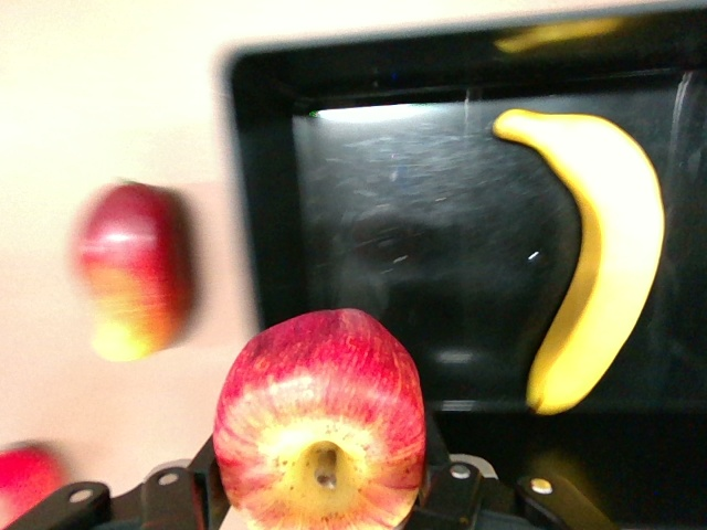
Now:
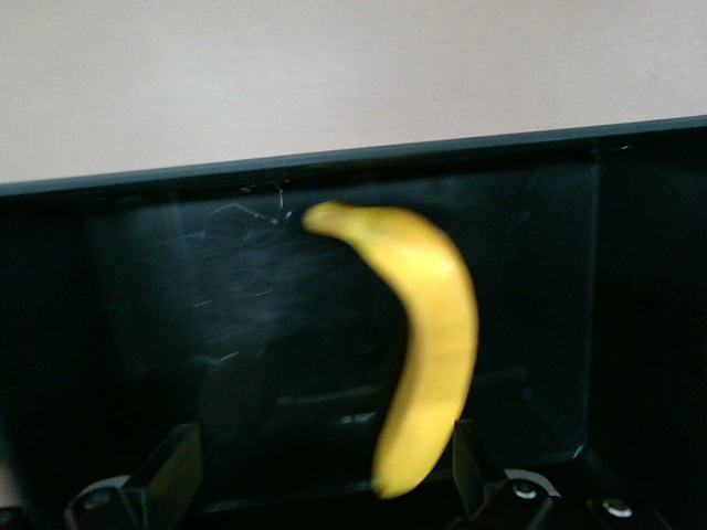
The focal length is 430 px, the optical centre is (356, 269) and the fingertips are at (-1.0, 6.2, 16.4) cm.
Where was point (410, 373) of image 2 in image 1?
[580, 284]
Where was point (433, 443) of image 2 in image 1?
[601, 356]
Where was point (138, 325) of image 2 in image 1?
[322, 221]
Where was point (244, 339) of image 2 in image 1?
[412, 245]
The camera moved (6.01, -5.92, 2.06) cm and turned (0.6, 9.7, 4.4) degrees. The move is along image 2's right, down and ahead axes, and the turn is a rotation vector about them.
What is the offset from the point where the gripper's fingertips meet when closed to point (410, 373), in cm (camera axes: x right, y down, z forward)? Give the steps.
In image 1: (580, 284)
Lens distortion: small
With the camera's turn undone = (580, 284) rotated by (-0.6, -9.7, -4.4) degrees = (495, 274)
Shift in y = 274 - 373 = -99 px
Pixels from centre = 274 - 269 = 5 px
Depth = (focal length * move down - pixels from centre * move ahead) / shift = (430 * (-5.92) - 5 * 2.06) / (-99) = (-2545.6 - 10.3) / (-99) = -2555.9 / (-99) = 25.8 cm
Right of the camera = (x - centre x) * depth / focal length = (410 - 356) * 25.8 / 430 = 3.2 cm
Down from the camera = (y - centre y) * depth / focal length = (373 - 269) * 25.8 / 430 = 6.2 cm
Offset = (right, down, depth) - fingertips = (3.2, 6.2, 25.8) - (-1.0, 6.2, 16.4) = (4.2, 0.0, 9.4) cm
If I closed now, would that point be between the fingertips? no
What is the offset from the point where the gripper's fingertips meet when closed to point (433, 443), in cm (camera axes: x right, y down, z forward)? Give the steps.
In image 1: (601, 356)
Lens distortion: small
With the camera's turn undone = (601, 356) rotated by (-0.6, -9.7, -4.4) degrees = (518, 339)
Shift in y = 339 - 443 = -104 px
Pixels from centre = 339 - 269 = 70 px
Depth = (focal length * move down - pixels from centre * move ahead) / shift = (430 * (-5.92) - 70 * 2.06) / (-104) = (-2545.6 - 144.2) / (-104) = -2689.8 / (-104) = 25.9 cm
Right of the camera = (x - centre x) * depth / focal length = (433 - 356) * 25.9 / 430 = 4.6 cm
Down from the camera = (y - centre y) * depth / focal length = (443 - 269) * 25.9 / 430 = 10.5 cm
Offset = (right, down, depth) - fingertips = (4.6, 10.5, 25.9) - (-1.0, 6.2, 16.4) = (5.6, 4.3, 9.5) cm
If I closed now, would that point be between the fingertips? no
